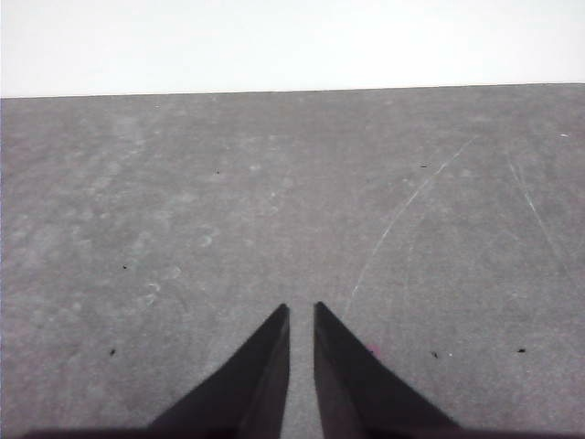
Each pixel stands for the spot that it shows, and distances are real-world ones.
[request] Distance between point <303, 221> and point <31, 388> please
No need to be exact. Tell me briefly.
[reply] Point <303, 221> and point <31, 388> sit about 23 centimetres from each other.
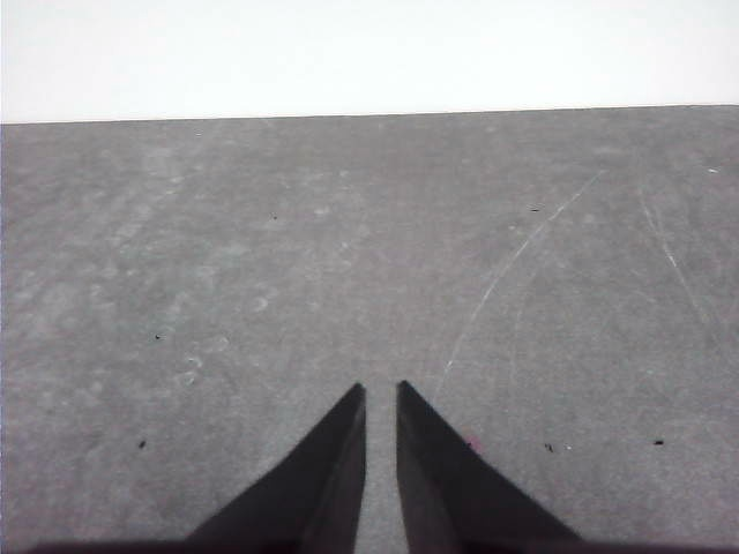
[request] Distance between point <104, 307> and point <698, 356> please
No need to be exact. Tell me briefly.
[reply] Point <104, 307> and point <698, 356> sit about 37 centimetres from each other.
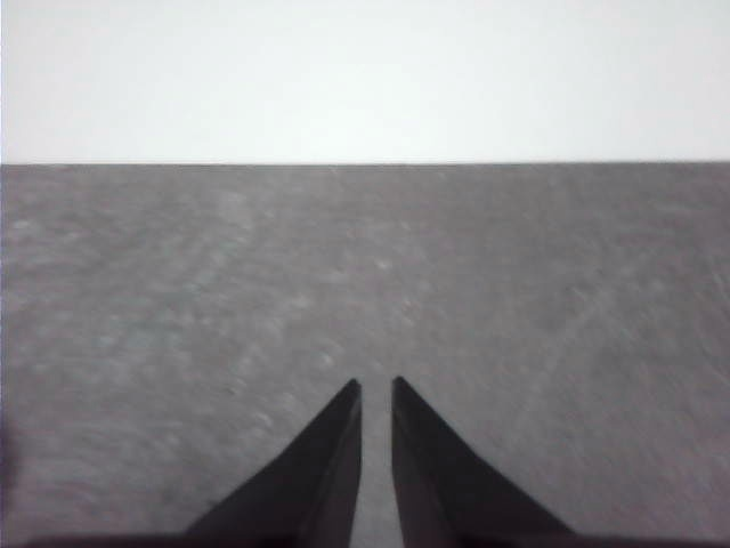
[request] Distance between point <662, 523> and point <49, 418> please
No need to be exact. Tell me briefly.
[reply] Point <662, 523> and point <49, 418> sit about 35 centimetres from each other.
